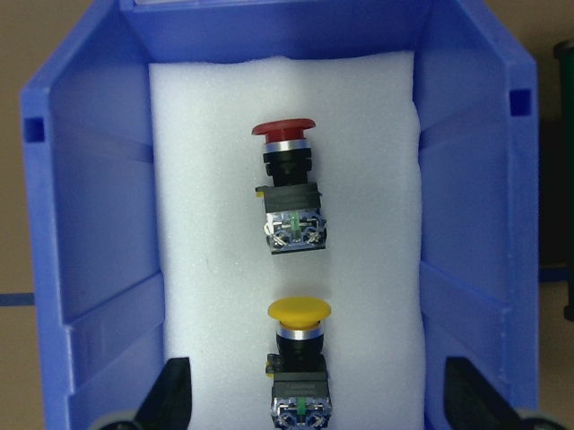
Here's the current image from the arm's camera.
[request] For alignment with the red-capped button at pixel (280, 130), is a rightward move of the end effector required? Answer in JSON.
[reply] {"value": false}
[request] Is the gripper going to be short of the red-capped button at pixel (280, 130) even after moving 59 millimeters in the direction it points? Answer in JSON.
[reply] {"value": true}
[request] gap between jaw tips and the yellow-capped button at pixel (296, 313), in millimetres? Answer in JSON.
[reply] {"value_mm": 89}
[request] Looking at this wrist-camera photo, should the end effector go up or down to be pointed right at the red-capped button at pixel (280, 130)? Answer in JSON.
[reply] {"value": "up"}
